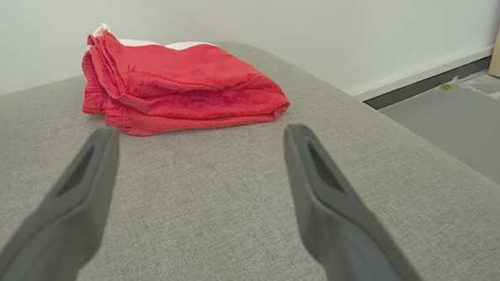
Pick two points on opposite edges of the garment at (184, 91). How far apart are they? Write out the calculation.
True span ≈ 19.4 cm
Endpoints: (84, 74), (286, 109)
Span in pixels = sqrt((286 - 84)^2 + (109 - 74)^2) = 205 px
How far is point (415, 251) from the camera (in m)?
0.241
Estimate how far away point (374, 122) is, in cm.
36.4
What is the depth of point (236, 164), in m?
0.310
